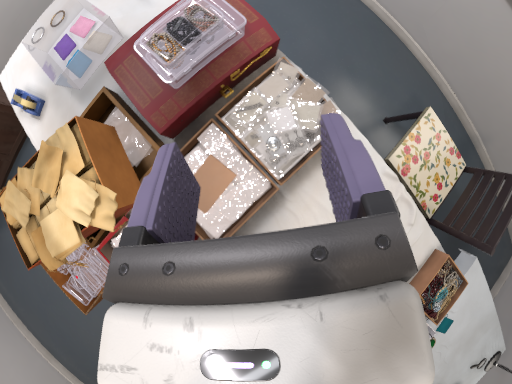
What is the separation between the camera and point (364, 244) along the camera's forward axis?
2.37 inches

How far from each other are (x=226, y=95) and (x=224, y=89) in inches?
0.95

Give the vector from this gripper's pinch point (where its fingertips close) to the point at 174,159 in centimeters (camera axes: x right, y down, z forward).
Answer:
(-3.9, 0.4, -1.3)

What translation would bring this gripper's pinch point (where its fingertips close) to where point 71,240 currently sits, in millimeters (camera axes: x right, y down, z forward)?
(-352, 113, 245)

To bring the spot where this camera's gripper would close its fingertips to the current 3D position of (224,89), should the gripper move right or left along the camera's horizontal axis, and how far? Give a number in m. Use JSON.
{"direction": "left", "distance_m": 0.073}

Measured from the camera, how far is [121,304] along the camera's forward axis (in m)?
0.064

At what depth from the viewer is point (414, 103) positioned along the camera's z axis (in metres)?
1.377

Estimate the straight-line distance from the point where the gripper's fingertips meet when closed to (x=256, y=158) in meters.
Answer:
0.439

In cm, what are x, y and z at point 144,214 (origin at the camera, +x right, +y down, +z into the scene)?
(-4.5, 0.9, 9.2)

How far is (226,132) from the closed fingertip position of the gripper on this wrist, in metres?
0.509

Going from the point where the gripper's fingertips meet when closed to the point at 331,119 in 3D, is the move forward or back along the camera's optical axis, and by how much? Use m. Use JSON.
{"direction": "back", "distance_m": 0.025}

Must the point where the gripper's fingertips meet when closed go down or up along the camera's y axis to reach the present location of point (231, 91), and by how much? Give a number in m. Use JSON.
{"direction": "up", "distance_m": 0.211}

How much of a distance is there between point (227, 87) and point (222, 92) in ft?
0.057

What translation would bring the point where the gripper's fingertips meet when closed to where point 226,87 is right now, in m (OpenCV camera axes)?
(-0.068, -0.228, 0.417)

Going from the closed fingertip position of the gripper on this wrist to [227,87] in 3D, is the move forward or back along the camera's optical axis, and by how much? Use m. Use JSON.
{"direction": "forward", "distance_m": 0.416}

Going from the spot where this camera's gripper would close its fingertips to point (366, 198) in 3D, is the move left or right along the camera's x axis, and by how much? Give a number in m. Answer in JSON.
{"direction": "right", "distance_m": 0.037}

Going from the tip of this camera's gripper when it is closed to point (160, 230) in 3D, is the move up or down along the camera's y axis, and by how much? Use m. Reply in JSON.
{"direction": "down", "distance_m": 0.035}

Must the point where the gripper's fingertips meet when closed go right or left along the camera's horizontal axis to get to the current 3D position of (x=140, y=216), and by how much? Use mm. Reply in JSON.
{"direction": "left", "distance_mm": 45}

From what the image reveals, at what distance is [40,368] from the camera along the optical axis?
49.58 inches
